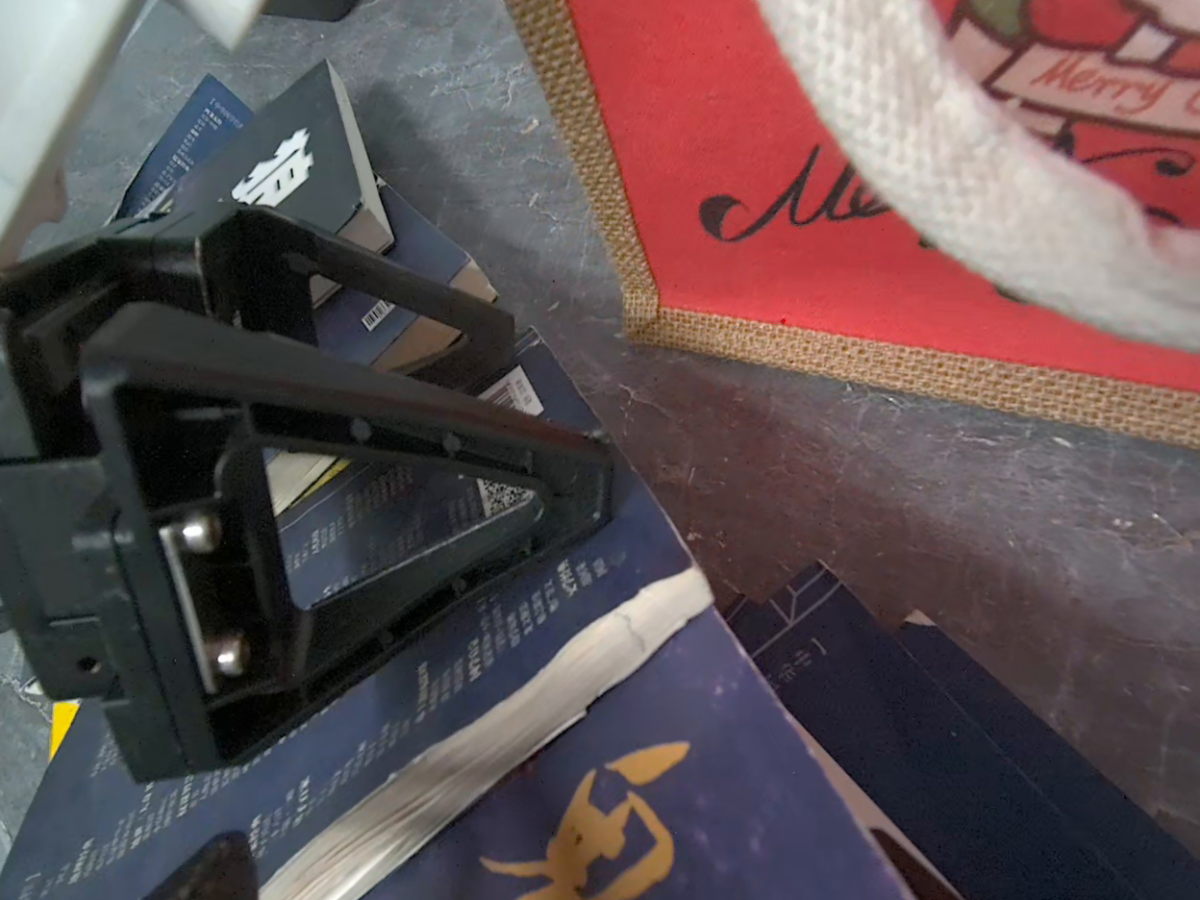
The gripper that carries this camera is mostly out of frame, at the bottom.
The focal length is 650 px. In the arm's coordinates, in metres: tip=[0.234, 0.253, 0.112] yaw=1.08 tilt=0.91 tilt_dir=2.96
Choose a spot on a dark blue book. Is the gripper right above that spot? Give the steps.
Dark blue book: pixel (1013, 852)
Where the gripper would land: (558, 885)
Offset right in the image ≈ 0.071 m
Offset up in the image ≈ 0.004 m
Image right, in the arm's axes = (cos(yaw), sin(yaw)) = (cos(1.08), sin(1.08)) = (0.471, 0.882)
Image up, in the arm's axes = (-sin(yaw), cos(yaw)) = (-0.882, 0.471)
Move = offset right · image right + offset up · image up = 0.071 · (0.471, 0.882) + 0.004 · (-0.882, 0.471) = (0.030, 0.065) m
Goal = tip + move = (0.234, 0.253) + (0.030, 0.065) = (0.264, 0.318) m
Length of the move = √(0.030² + 0.065²) = 0.072 m
Lined up (within 0.02 m)? 0.072 ≥ 0.02, so no
